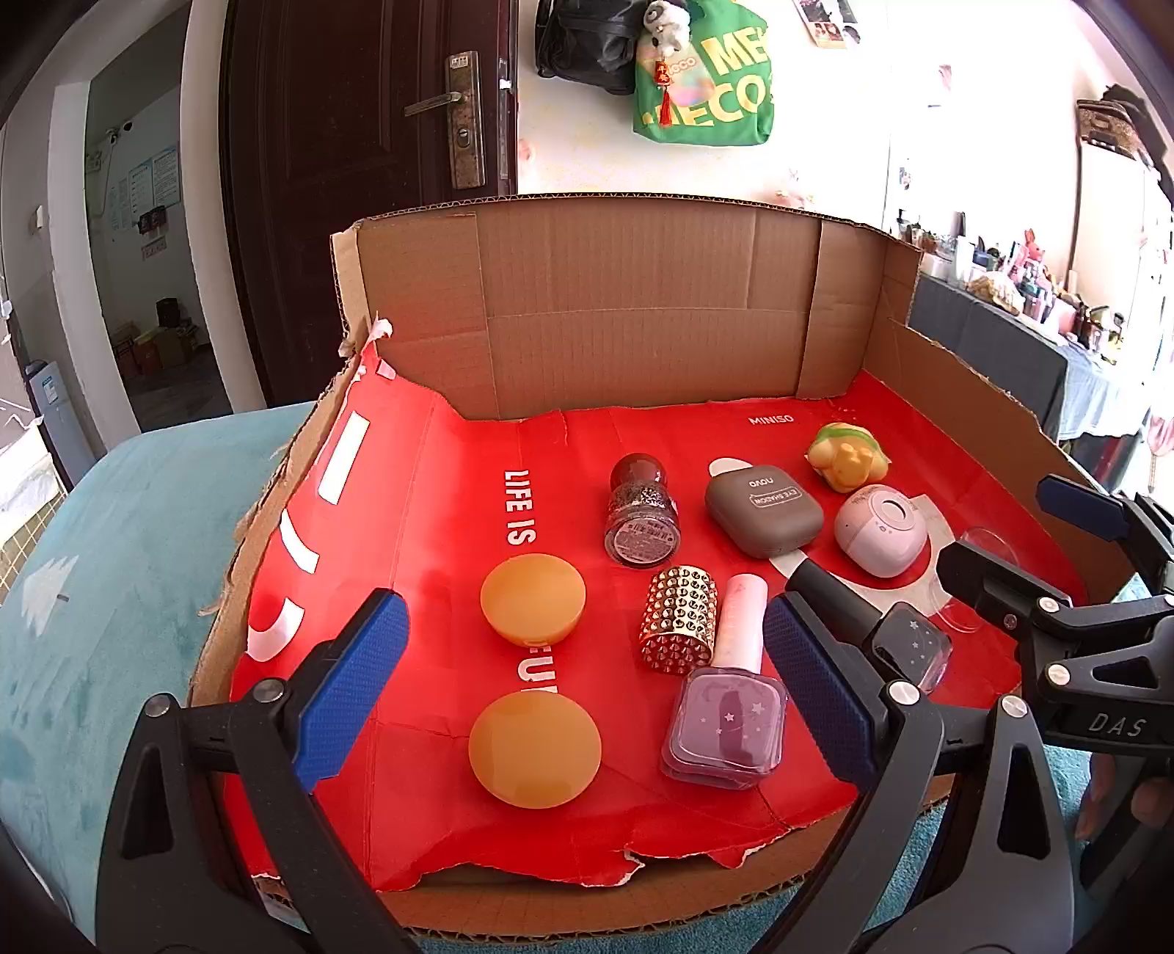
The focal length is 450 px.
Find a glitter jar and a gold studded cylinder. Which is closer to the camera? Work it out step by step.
Glitter jar: pixel (643, 511), depth ≈ 17.4 cm
Gold studded cylinder: pixel (679, 618), depth ≈ 13.6 cm
Comparison: 13.6 < 17.4
Closer to the camera: gold studded cylinder
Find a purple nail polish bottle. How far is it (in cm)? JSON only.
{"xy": [727, 723], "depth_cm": 11.0}
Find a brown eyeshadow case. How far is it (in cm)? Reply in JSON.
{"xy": [764, 507], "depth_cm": 18.5}
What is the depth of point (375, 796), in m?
0.097
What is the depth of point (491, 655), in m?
0.151
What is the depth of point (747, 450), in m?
0.258
